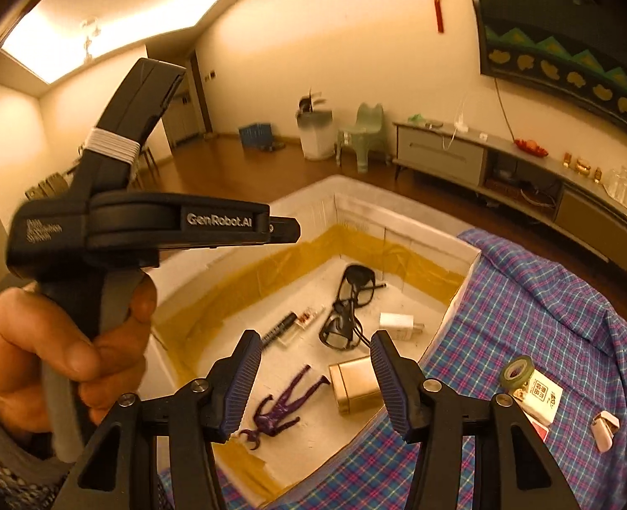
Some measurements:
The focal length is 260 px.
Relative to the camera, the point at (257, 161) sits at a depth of 2.52 m.
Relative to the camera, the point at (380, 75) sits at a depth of 1.59 m.
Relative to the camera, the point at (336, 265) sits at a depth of 0.42 m.
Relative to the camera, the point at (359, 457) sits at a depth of 0.19 m.
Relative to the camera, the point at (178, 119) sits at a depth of 4.20 m.
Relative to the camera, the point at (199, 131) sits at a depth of 4.53 m.
